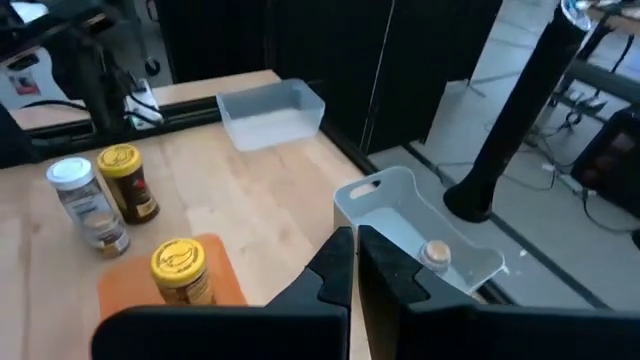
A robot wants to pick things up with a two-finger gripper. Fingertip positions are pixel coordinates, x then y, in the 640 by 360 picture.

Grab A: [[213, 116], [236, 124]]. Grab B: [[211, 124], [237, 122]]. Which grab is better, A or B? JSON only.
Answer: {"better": "B", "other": "off_balance"}

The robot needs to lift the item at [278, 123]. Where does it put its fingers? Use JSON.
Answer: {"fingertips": [[210, 122], [237, 118]]}

